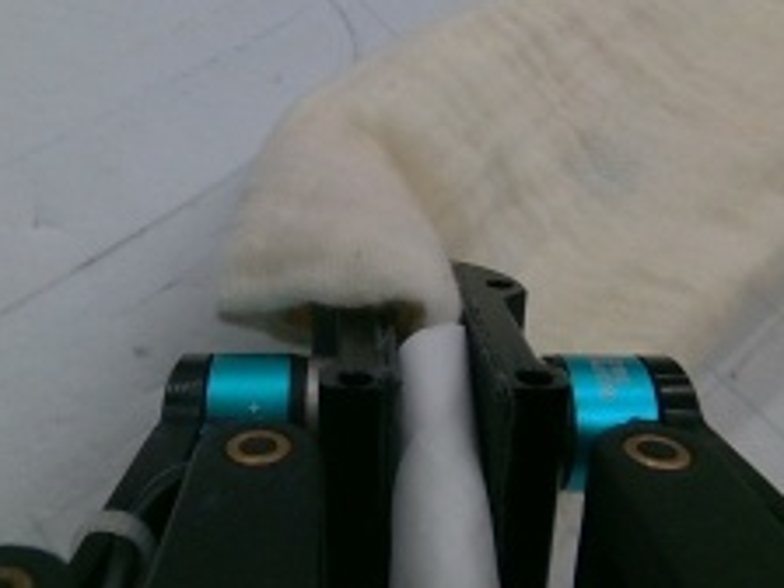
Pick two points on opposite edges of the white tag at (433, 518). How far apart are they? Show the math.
True span ≈ 1.1 cm
Edges: (393, 518), (491, 518)
Apparent span = 491 − 393 = 98 px
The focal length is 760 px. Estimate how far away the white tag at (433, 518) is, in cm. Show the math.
Depth = focal length × true span / apparent span = 760 × 1.1 / 98 = 8.5 cm
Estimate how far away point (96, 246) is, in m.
0.126
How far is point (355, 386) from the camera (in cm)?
8.0
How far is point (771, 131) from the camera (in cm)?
15.6
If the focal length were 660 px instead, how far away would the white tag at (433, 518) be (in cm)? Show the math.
Depth = focal length × true span / apparent span = 660 × 1.1 / 98 = 7.4 cm
